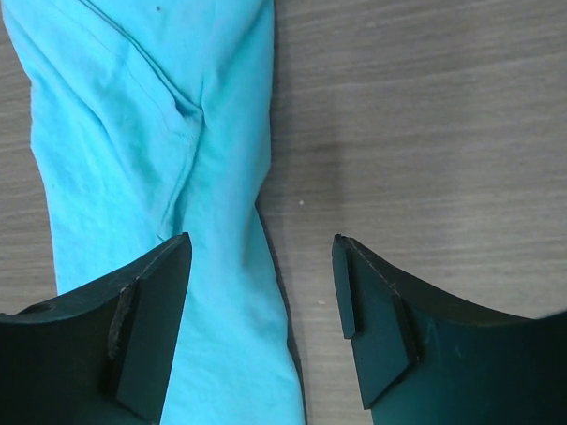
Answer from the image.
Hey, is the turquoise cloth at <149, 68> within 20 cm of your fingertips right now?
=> yes
